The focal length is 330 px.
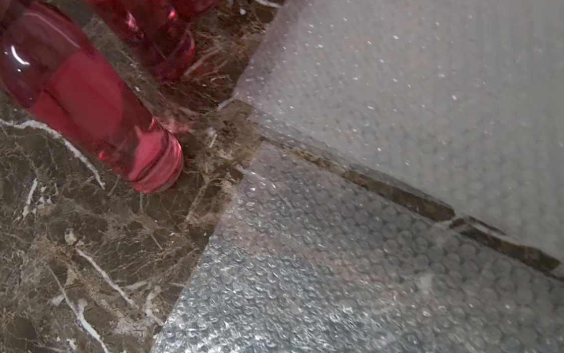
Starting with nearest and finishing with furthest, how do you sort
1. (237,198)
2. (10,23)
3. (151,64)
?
(10,23)
(237,198)
(151,64)

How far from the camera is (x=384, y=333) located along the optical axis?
8.89 inches

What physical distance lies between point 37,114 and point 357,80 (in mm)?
222

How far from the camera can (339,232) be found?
251 millimetres

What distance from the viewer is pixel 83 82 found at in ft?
0.614

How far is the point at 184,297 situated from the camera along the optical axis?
25.4 centimetres

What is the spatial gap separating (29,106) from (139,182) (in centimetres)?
9.4

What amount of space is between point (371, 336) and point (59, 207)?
0.302 metres

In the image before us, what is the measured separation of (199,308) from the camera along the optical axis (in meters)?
0.249

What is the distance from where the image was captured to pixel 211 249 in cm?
26.3

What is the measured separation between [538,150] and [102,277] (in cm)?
33.8

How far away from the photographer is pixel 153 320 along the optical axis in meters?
0.253

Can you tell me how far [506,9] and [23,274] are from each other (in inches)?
17.93

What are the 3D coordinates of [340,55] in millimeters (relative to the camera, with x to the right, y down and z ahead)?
(43, -86, 288)

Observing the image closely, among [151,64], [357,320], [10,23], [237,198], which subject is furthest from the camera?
[151,64]

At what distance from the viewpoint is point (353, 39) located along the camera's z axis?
29.2cm

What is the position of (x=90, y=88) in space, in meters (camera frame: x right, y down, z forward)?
(-0.115, -0.049, 0.192)

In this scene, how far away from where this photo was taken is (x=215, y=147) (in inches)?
11.48

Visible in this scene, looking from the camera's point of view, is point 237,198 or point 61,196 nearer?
point 237,198

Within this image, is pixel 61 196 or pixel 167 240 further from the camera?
pixel 61 196

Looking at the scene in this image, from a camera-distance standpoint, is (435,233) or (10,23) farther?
(435,233)

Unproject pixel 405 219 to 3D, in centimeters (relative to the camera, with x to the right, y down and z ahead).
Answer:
(8.4, 2.9, 24.7)

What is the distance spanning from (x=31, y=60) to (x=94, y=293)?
7.50 inches
